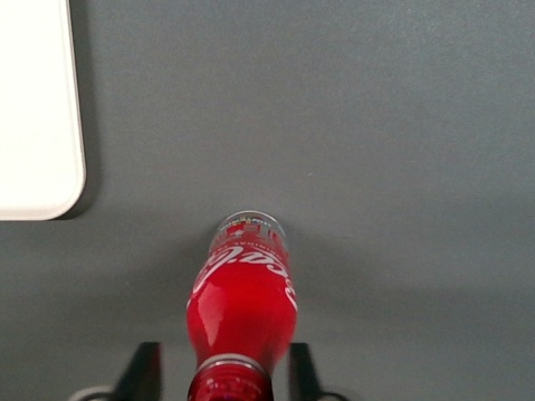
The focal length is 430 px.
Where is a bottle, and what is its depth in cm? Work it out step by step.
Pixel: (241, 314)
Edge pixels: (190, 337), (291, 339)
Apparent size = √((291 − 190)² + (339 − 337)²) = 101 px
Real size ≈ 3.9 cm
Distance from the camera = focal length × real size / apparent size = 430 × 3.9 / 101 = 16.6 cm
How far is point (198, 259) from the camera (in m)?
0.30
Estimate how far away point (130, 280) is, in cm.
30.5
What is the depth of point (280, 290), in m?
0.17
